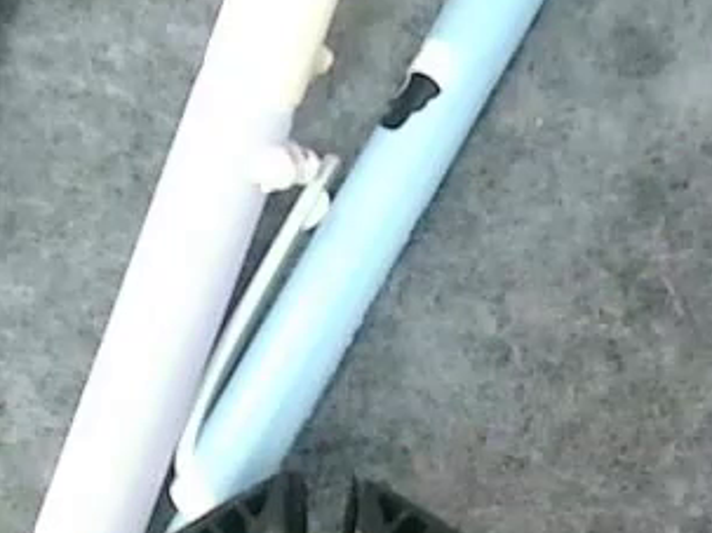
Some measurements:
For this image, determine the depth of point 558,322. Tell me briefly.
The estimated depth of point 558,322 from the camera is 14.0 cm.
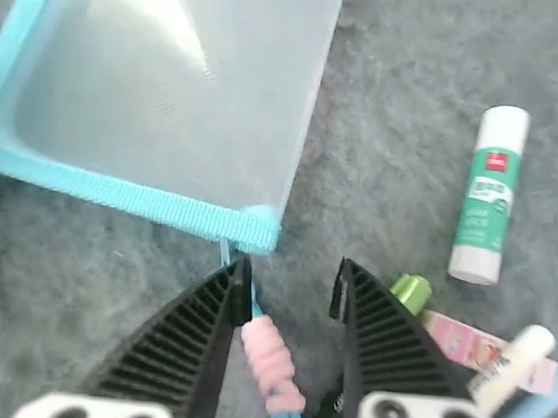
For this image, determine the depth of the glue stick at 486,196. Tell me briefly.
The estimated depth of the glue stick at 486,196 from the camera is 18.5 cm.
